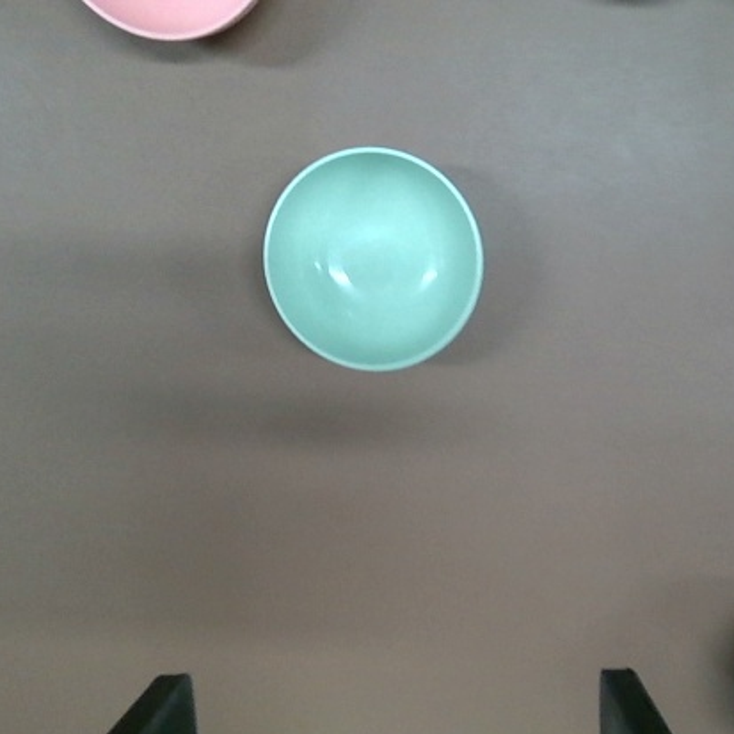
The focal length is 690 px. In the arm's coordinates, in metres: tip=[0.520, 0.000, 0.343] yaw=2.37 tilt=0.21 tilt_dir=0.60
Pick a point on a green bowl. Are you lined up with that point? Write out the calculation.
Green bowl: pixel (372, 244)
Where the gripper would land: (444, 357)
Error right in the image ≈ -0.046 m
Error up in the image ≈ 0.081 m
Image right, in the arm's axes = (cos(yaw), sin(yaw)) = (cos(2.37), sin(2.37)) = (-0.717, 0.697)
Image up, in the arm's axes = (-sin(yaw), cos(yaw)) = (-0.697, -0.717)
Move = error right · image right + error up · image up = -0.046 · (-0.717, 0.697) + 0.081 · (-0.697, -0.717) = (-0.023, -0.090) m
New position = tip + move = (0.520, 0.000) + (-0.023, -0.090) = (0.497, -0.090) m
Length of the move = √((-0.023)² + (-0.090)²) = 0.093 m
Lined up (within 0.02 m)? 0.093 ≥ 0.02, so no
